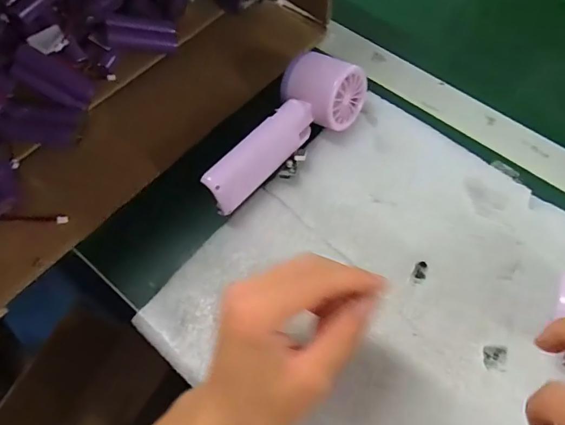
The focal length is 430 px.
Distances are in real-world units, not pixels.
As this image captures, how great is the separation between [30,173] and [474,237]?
37.2 cm

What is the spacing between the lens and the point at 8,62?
373mm

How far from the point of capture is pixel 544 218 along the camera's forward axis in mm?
337

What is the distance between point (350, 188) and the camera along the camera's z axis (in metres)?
0.36

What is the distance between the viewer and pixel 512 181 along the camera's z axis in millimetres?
356

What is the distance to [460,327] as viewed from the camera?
308 millimetres

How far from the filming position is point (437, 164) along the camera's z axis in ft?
1.19

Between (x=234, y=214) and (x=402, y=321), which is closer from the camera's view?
(x=402, y=321)

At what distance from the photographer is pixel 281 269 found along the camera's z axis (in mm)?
235

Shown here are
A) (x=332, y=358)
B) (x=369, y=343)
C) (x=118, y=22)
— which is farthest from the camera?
(x=118, y=22)

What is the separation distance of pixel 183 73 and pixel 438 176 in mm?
253

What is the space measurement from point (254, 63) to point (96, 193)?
0.20 meters

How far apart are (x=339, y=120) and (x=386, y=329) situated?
0.566 feet

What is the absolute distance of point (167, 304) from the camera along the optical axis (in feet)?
1.06

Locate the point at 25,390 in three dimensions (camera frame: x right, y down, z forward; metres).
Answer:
(-0.514, 0.354, 0.866)

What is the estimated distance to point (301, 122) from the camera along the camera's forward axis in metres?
0.35

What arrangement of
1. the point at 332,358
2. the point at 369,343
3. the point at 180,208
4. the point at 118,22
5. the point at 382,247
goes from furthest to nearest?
the point at 118,22 → the point at 180,208 → the point at 382,247 → the point at 369,343 → the point at 332,358

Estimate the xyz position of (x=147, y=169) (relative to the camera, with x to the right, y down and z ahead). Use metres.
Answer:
(-0.117, -0.037, 0.375)

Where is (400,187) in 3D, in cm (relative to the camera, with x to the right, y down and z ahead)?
(9.7, -2.0, 35.5)

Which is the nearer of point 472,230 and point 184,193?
point 472,230

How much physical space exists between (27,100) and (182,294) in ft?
0.73

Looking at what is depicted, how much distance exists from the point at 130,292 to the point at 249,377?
167 mm

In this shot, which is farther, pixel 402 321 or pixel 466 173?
pixel 466 173
